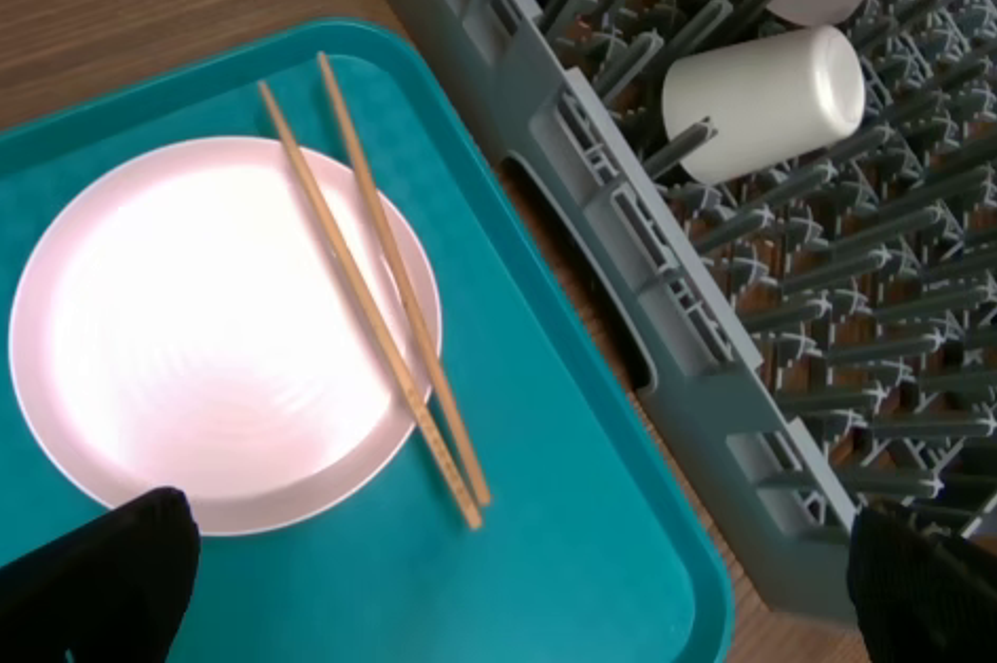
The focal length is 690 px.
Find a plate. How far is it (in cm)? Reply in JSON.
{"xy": [201, 385], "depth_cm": 32.3}
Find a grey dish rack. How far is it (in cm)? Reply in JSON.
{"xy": [907, 305], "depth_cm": 43.3}
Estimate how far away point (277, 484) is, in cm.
32.3
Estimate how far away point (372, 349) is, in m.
0.350
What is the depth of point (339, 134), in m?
0.374
